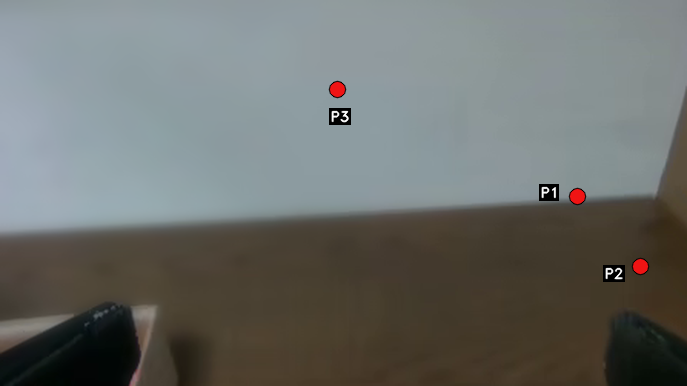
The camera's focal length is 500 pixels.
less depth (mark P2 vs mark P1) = Mark P2.
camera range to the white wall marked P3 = 71.5 cm.
